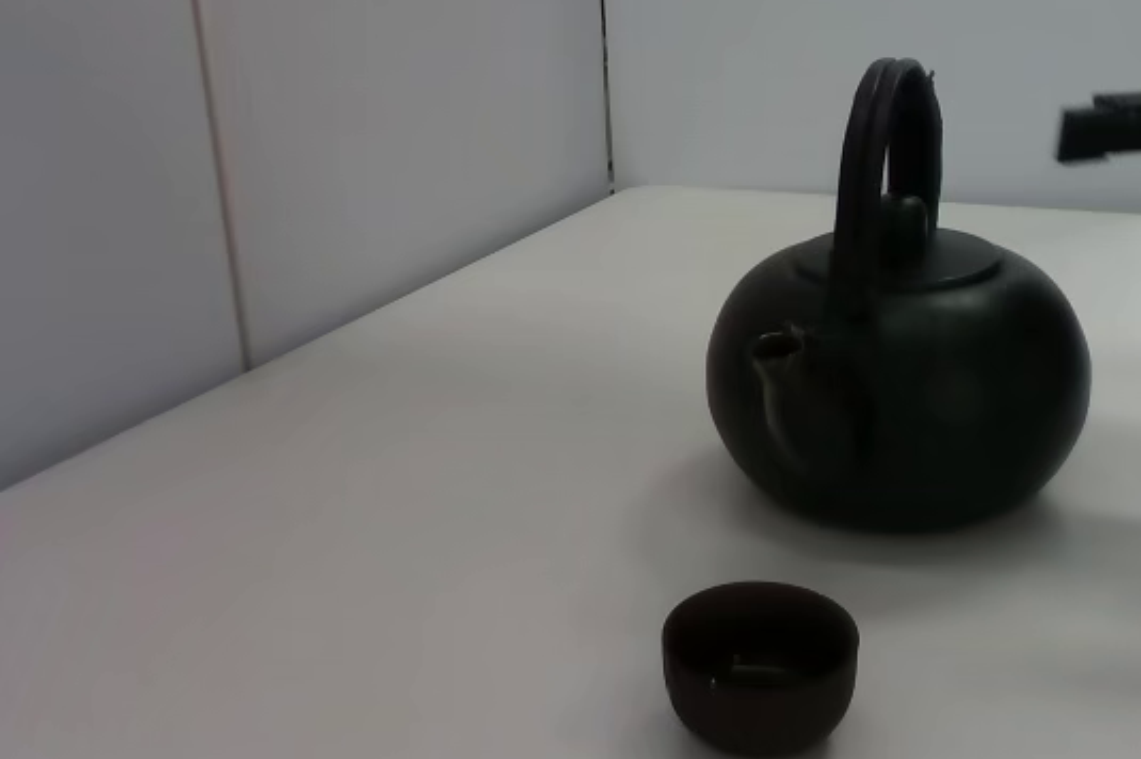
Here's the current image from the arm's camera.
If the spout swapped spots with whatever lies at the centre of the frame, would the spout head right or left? left
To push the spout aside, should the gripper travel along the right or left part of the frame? right
